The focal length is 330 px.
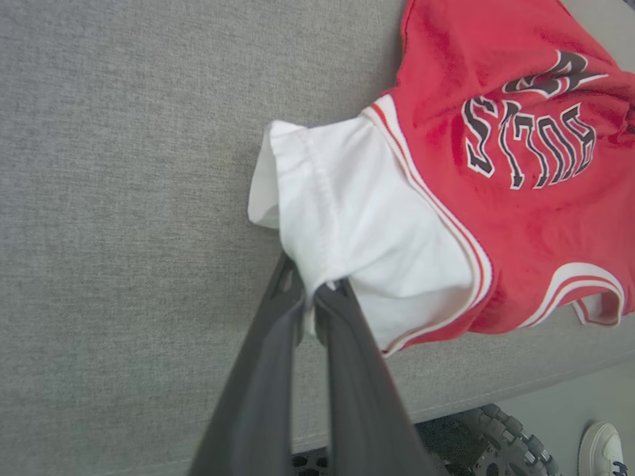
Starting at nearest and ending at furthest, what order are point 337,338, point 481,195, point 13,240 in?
point 337,338 → point 13,240 → point 481,195

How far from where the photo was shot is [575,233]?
25.0 centimetres

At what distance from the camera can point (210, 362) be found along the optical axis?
14.9cm

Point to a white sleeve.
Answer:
[350, 217]

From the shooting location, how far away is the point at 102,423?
0.431 ft

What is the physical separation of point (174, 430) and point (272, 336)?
0.11 meters

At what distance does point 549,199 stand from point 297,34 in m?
0.21

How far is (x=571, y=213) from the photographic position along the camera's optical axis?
0.833 feet

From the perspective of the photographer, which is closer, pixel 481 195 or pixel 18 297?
pixel 18 297

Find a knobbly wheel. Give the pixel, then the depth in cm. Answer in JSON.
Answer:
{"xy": [483, 436], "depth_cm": 45.8}

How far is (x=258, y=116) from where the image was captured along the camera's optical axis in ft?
0.53

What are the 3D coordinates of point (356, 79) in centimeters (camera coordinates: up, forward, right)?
(9.3, 18.8, 2.3)

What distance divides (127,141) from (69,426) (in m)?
0.12

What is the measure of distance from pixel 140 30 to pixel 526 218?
0.26 metres

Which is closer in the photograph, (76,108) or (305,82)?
(76,108)

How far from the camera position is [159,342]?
0.458 ft

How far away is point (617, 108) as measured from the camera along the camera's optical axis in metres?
0.29

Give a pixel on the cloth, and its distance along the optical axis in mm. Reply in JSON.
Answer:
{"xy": [523, 199], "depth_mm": 230}

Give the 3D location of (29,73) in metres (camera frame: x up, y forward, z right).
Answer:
(0.069, 0.121, -0.120)

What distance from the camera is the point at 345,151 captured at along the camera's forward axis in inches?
4.74
